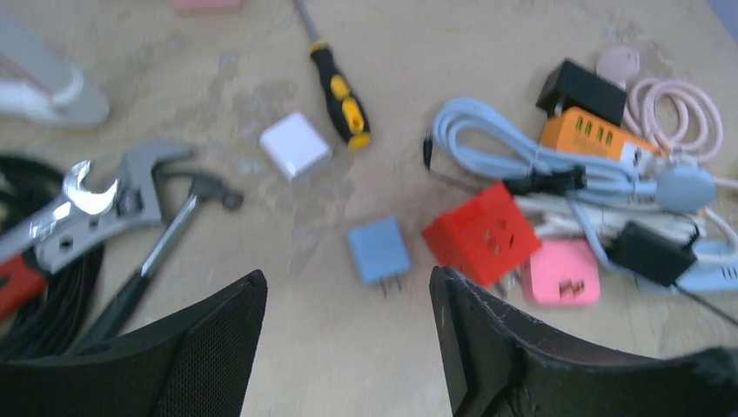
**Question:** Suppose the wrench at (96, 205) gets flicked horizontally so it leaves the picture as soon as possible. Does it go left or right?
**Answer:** Left

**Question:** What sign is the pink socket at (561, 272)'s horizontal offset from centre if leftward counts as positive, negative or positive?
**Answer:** Negative

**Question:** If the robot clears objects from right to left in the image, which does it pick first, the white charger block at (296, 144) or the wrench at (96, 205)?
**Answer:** The white charger block

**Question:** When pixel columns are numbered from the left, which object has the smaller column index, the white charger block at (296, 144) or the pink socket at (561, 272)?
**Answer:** The white charger block

